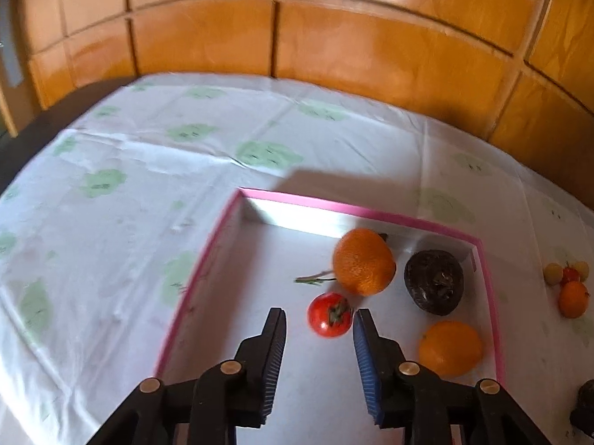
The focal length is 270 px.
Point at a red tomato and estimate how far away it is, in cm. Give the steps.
Location: (329, 315)
Edges: (322, 294), (337, 337)
Size in pixels = sqrt((337 - 322)**2 + (337 - 294)**2) = 46 px
Real size ~ 2.5 cm
Distance = focal length * real size / size in pixels = 270 * 2.5 / 46 = 14.7 cm
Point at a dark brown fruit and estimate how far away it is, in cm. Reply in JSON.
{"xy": [433, 282], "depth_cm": 16.1}
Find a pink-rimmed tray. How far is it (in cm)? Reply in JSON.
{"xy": [356, 210], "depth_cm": 18.7}
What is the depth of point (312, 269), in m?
0.184
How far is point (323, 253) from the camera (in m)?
0.192
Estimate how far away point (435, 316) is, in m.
0.172
